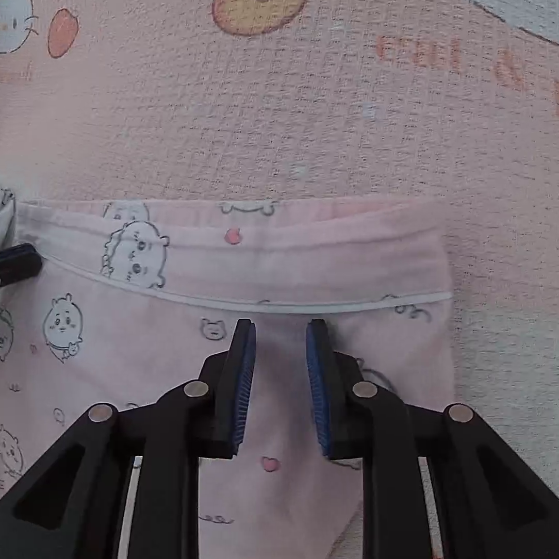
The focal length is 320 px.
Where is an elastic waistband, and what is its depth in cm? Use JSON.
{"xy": [362, 253], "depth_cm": 12.0}
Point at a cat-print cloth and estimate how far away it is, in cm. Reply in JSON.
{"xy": [141, 290], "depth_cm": 14.7}
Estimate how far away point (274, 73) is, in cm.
16.1
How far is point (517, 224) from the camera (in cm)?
11.9
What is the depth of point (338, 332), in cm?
12.0
